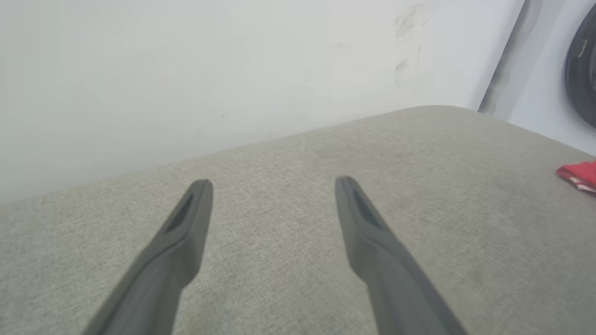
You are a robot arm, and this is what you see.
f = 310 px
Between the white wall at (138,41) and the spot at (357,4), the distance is 37.7 centimeters.
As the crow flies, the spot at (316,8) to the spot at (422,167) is 33.6 centimeters.
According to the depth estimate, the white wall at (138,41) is 37.9 centimeters from the camera.
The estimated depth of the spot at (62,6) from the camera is 31.9 centimeters.
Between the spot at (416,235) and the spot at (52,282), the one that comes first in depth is the spot at (52,282).
